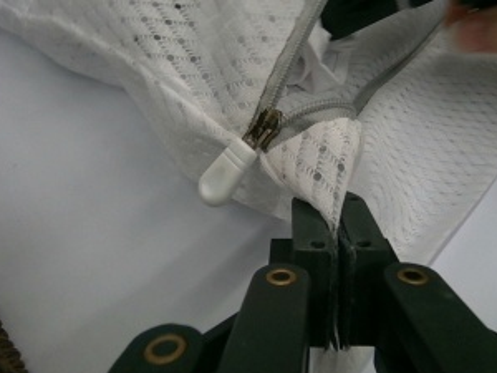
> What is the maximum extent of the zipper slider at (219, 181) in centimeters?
3.2
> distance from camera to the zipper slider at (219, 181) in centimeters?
9.9
